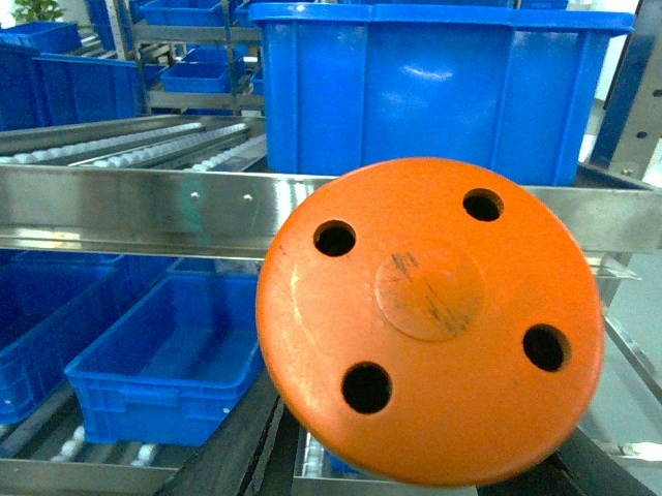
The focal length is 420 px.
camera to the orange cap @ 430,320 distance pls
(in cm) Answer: 7.4 centimeters
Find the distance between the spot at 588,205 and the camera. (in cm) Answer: 42.7 centimeters
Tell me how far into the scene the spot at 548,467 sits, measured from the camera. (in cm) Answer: 7.0 centimeters
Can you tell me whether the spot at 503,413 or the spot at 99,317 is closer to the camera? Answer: the spot at 503,413
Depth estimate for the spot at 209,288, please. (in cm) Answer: 109.3 centimeters
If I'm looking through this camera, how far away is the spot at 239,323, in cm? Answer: 111.9 centimeters
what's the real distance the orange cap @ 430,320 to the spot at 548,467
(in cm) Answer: 3.1 centimeters
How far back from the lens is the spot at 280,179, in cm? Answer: 40.8 centimeters
